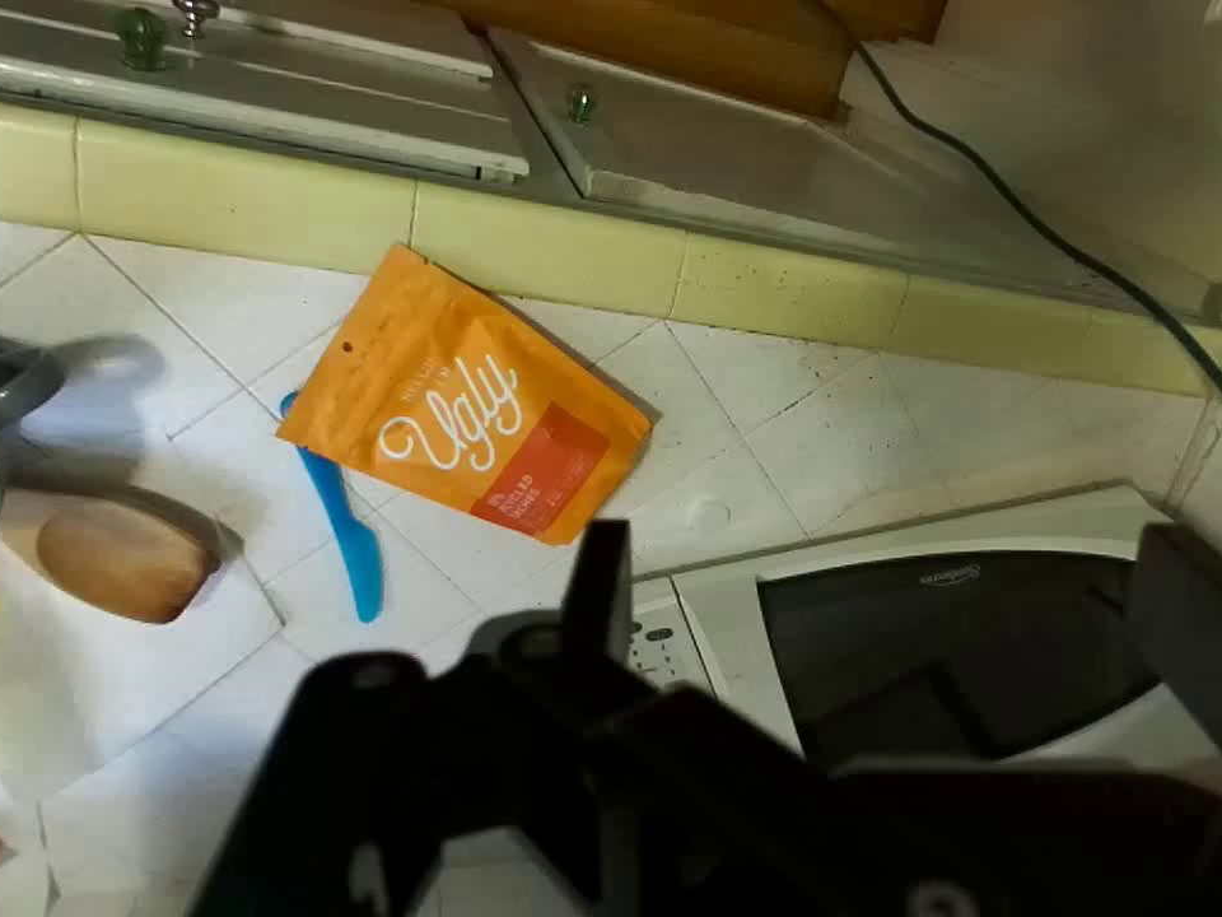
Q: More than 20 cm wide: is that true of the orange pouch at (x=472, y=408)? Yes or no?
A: No
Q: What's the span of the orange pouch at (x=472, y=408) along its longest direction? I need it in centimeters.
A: 19.1 cm
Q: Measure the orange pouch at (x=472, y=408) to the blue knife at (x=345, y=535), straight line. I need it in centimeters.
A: 14.5 cm
